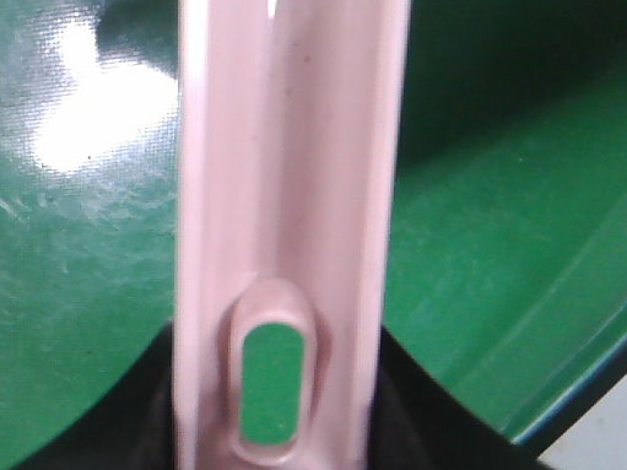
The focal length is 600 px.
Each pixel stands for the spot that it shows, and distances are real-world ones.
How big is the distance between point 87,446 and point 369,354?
4.4 cm

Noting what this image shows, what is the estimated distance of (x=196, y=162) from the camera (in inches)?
3.68

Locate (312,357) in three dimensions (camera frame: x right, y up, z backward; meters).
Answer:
(0.000, -0.020, -0.100)

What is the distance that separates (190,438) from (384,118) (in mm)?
55

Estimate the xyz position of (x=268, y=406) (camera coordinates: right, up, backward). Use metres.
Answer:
(-0.017, -0.063, -0.228)

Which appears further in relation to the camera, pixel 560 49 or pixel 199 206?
pixel 560 49

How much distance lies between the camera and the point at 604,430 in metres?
0.22

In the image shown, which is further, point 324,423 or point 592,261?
point 592,261

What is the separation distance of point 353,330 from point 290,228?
0.086ft

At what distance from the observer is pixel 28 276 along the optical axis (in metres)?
0.18

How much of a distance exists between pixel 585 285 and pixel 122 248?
144mm

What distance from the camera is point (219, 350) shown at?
0.324 feet

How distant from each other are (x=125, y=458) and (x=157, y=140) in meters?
0.11

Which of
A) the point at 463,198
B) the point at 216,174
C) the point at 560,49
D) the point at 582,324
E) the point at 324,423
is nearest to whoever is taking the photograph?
the point at 324,423

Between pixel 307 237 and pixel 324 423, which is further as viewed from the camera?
pixel 307 237

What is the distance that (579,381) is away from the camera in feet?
0.72

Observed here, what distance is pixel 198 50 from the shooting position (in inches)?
3.50

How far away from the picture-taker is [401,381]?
0.09 m

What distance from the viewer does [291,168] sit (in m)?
0.12

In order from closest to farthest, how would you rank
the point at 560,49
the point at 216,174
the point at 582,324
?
the point at 216,174 < the point at 560,49 < the point at 582,324

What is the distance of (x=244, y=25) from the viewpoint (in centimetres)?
10.3

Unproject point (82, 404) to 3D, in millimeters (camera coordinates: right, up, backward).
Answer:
(-81, -60, -213)

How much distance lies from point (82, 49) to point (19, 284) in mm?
78
